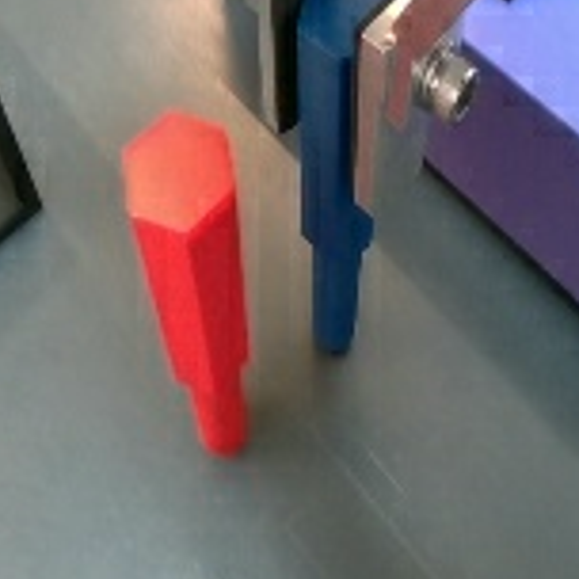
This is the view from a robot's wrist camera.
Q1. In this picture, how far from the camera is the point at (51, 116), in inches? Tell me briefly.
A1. 9.8 inches, roughly.

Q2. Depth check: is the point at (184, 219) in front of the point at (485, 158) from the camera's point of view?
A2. yes

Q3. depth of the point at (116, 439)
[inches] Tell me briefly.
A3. It's roughly 7.7 inches from the lens.

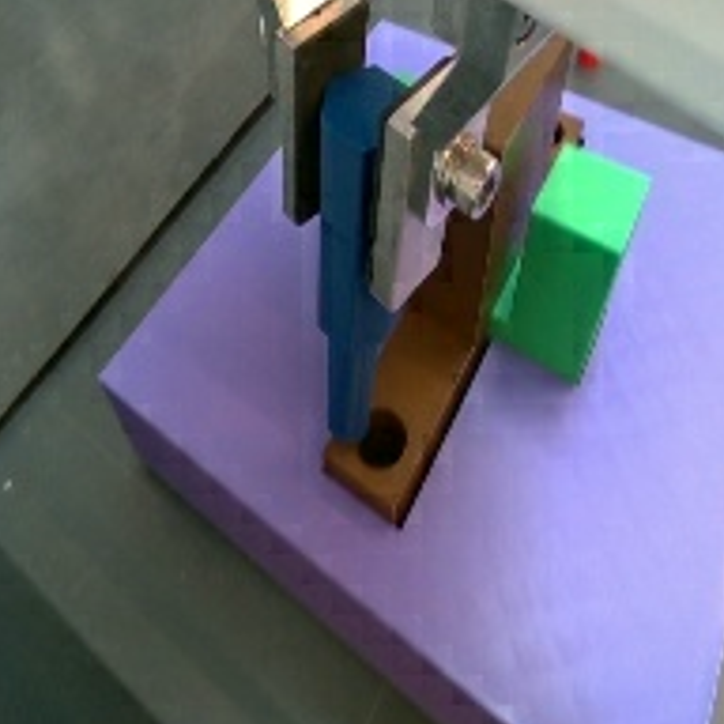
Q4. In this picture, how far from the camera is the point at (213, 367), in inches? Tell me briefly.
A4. 9.4 inches, roughly.

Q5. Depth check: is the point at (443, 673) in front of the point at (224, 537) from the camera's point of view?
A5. yes

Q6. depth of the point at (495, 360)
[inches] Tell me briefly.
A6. It's roughly 9.4 inches from the lens.

